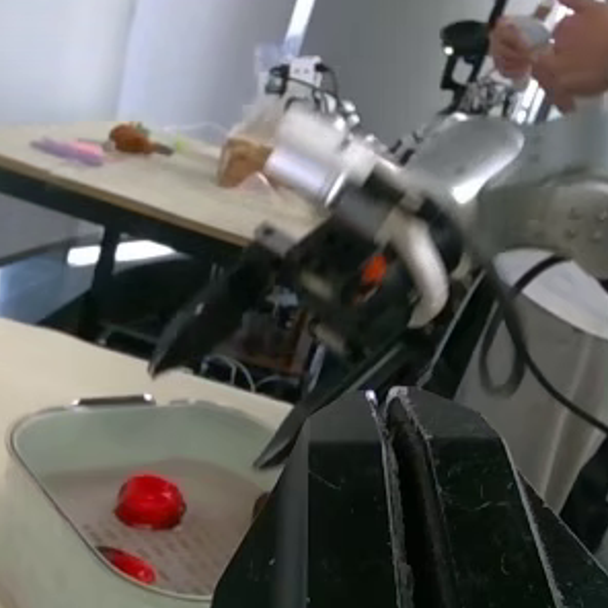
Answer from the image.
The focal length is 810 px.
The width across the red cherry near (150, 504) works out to 3.3 cm.
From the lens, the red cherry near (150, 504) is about 40.7 cm away.
